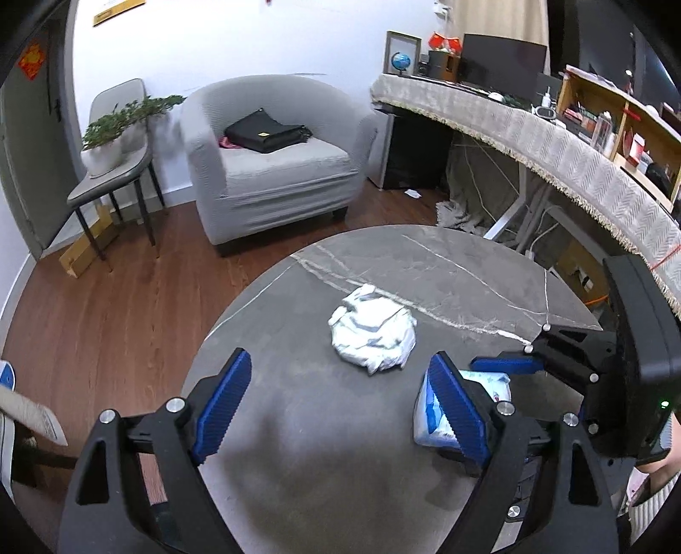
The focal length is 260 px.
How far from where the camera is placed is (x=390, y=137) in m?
1.25

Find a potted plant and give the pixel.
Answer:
(111,141)

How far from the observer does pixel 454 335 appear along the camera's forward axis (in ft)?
0.69

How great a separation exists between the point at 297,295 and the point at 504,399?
7.51 inches

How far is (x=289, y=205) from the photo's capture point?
3.059 ft

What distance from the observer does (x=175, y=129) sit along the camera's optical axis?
1.01 metres

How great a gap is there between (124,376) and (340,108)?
4.162ft

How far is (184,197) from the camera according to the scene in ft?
4.24

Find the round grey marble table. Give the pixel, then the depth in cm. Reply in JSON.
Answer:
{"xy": [460, 273], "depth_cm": 26.6}

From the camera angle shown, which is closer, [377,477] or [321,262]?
[377,477]

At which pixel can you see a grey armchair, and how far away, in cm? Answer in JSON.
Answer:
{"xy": [273, 162], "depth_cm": 82.6}

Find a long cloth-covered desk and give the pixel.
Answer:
(553, 141)

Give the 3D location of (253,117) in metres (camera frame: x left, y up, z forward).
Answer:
(0.396, 0.766, 0.999)

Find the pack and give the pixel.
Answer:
[490, 384]

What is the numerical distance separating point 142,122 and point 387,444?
144.1 cm

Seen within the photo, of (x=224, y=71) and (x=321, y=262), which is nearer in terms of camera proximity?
(x=321, y=262)

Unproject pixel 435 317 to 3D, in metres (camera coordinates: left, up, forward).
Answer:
(-0.087, -0.031, 0.224)

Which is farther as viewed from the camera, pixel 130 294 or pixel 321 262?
pixel 130 294

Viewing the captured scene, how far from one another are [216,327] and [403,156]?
57.81 inches

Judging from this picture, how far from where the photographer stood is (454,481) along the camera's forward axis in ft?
0.41

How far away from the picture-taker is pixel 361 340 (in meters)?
0.17

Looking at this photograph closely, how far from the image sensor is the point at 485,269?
0.27 metres

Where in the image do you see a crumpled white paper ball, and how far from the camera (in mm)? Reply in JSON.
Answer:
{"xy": [373, 333], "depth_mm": 173}
